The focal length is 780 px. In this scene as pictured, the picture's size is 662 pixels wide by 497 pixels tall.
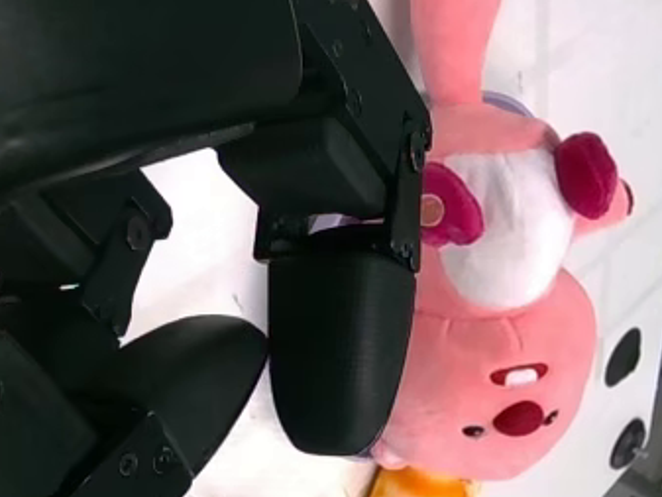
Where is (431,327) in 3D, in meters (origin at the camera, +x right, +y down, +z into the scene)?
(0.043, 0.034, 0.334)

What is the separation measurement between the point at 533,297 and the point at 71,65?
0.283 m

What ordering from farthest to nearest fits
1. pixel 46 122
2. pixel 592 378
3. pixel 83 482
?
pixel 592 378, pixel 83 482, pixel 46 122

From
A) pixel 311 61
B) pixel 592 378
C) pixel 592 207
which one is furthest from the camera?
pixel 592 378

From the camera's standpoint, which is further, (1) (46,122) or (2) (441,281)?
(2) (441,281)

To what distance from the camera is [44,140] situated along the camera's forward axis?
65 millimetres

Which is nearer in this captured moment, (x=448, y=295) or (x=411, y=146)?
(x=411, y=146)

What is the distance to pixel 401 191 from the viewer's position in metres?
0.140

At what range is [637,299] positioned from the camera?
0.677 metres

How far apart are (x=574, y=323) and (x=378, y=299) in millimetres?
242

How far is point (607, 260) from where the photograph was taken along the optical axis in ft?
1.979

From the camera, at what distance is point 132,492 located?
3.68 inches

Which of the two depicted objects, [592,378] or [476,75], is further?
[592,378]

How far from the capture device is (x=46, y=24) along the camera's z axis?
6.5 centimetres

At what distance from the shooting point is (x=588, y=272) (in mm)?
583

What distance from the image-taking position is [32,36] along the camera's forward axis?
0.209 feet

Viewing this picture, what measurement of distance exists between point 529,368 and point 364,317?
22.7 centimetres

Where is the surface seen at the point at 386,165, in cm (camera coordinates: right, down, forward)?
(0.9, -1.4, 13.1)

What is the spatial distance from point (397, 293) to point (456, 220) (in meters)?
0.154

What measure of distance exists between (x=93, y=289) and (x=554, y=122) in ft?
1.337

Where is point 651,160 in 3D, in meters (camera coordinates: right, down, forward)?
(0.240, -0.066, 0.593)

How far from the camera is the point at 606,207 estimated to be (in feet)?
1.026
